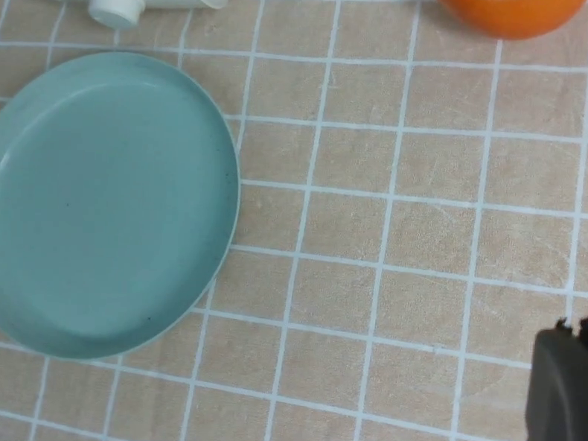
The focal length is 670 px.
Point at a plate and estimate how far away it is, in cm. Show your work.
Pixel: (95, 204)
Endpoints: (3, 332), (192, 80)
Apparent span = sqrt((192 - 3)**2 + (332 - 80)**2) = 315 px
Physical span ~ 18.9 cm
Distance from the camera = focal length * physical span / apparent span = 670 * 18.9 / 315 = 40.2 cm
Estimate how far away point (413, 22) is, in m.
0.40
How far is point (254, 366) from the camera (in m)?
0.38
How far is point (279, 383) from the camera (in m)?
0.37
